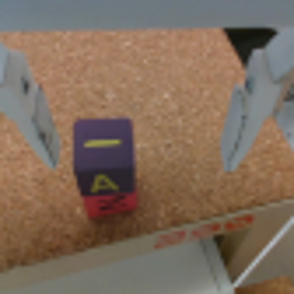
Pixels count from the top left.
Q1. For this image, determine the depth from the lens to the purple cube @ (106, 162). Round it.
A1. 20 centimetres

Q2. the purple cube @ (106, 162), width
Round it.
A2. 3 centimetres

